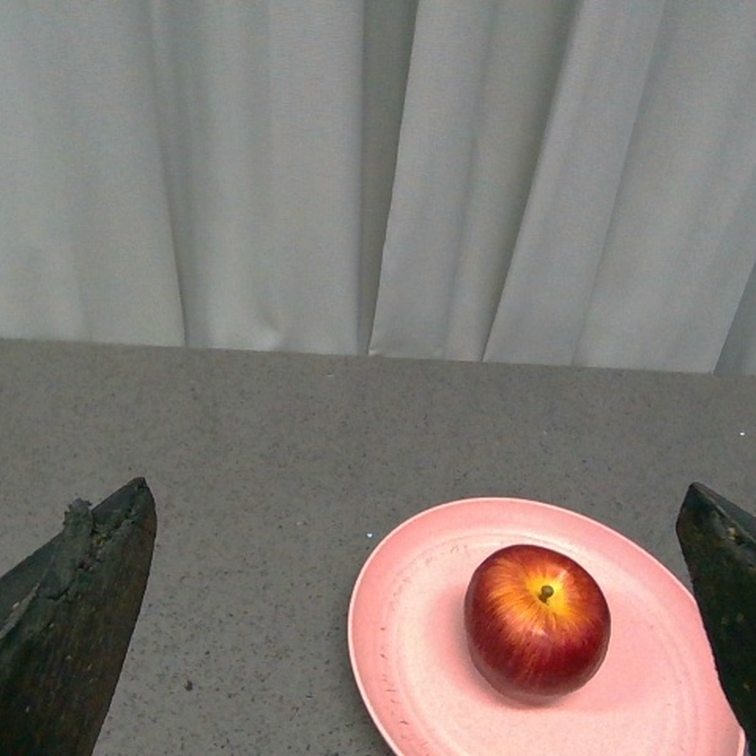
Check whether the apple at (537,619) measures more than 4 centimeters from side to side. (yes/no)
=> yes
